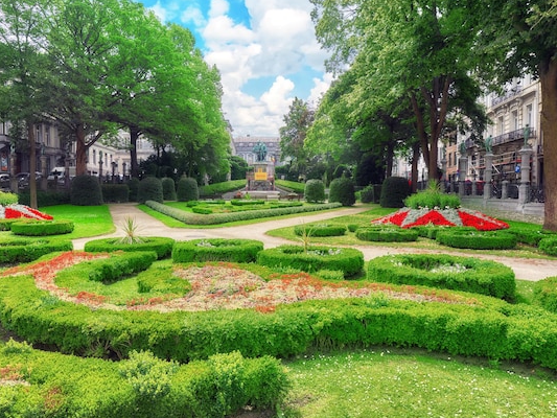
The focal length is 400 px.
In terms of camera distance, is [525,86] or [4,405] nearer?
[4,405]

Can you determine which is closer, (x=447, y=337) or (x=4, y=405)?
(x=4, y=405)

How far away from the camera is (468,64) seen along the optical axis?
16.4 meters

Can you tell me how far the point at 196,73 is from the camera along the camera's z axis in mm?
40336

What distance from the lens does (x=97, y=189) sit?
32.9 metres

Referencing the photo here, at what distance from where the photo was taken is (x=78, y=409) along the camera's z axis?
126 inches

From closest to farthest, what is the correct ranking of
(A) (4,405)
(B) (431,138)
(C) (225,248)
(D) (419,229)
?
(A) (4,405) < (C) (225,248) < (D) (419,229) < (B) (431,138)

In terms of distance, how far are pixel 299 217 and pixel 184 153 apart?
2310 cm

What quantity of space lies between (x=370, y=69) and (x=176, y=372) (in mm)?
21427

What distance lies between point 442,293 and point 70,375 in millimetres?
5665

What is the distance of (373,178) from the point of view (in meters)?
43.8

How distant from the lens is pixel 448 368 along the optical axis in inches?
199

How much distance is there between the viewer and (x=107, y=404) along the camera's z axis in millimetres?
3255

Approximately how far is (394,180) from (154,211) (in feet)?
59.2

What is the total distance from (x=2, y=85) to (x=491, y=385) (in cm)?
3268

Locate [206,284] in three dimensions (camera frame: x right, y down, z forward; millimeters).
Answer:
(-1368, 1432, 7607)

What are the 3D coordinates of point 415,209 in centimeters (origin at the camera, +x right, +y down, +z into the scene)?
(644, 2, 1927)

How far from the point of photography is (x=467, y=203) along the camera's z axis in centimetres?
2903

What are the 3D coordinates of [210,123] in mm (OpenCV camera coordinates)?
(-6767, -8465, 39879)

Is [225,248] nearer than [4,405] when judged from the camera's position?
No

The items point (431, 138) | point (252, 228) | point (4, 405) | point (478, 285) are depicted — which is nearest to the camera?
point (4, 405)

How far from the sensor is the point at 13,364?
12.7 feet

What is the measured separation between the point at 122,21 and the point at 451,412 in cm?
3388
